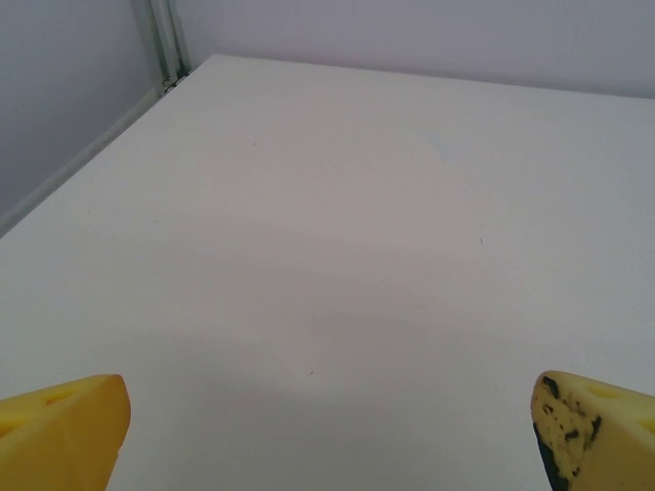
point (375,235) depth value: 25.5 cm.
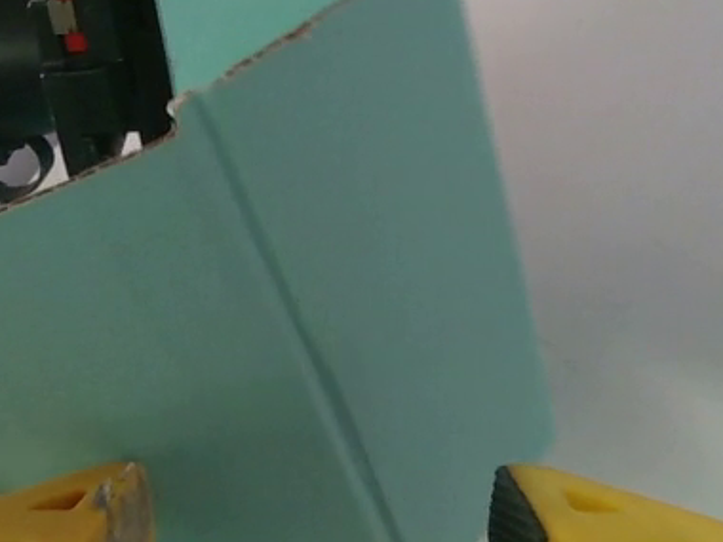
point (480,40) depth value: 37.1 cm.
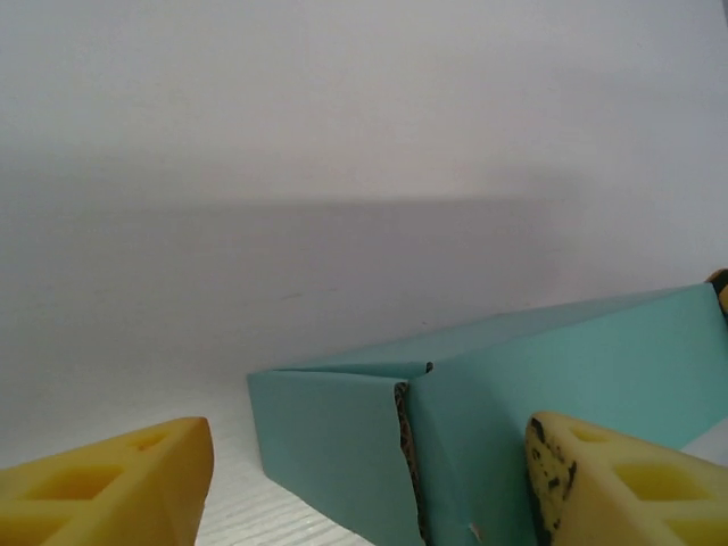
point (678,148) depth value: 40.1 cm.
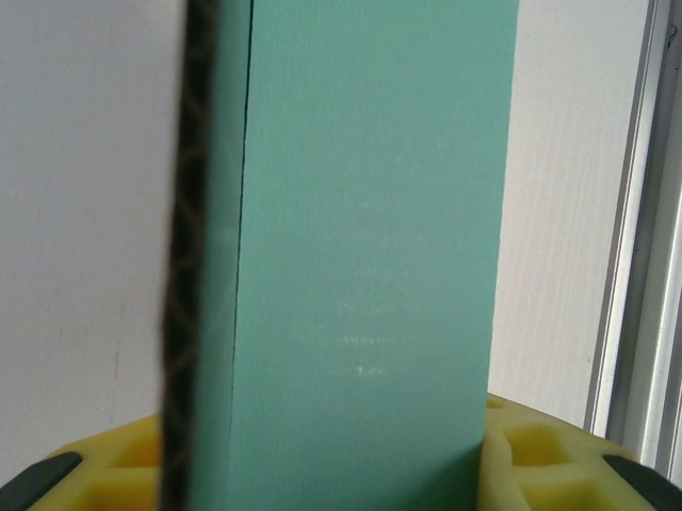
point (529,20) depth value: 17.8 cm.
